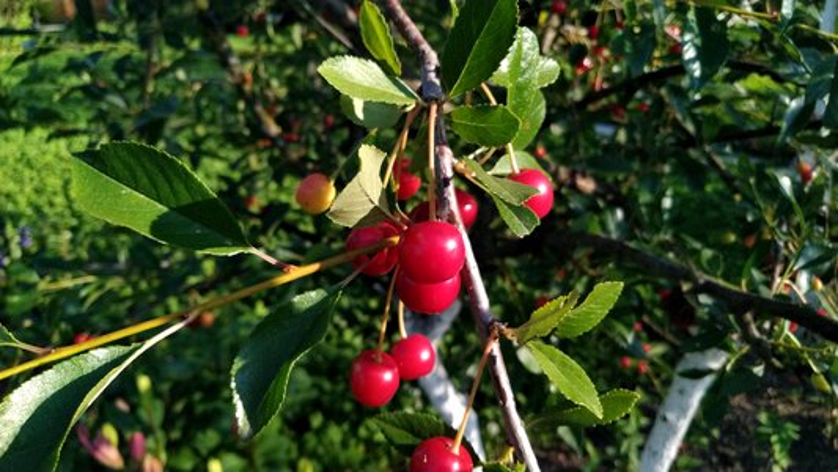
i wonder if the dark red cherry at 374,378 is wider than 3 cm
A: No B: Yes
A
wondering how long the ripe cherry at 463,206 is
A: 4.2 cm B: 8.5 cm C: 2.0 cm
C
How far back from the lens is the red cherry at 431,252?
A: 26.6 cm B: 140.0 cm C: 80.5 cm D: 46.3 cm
A
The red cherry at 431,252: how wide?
1.5 cm.
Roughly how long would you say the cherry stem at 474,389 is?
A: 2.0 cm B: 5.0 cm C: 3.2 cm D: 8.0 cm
C
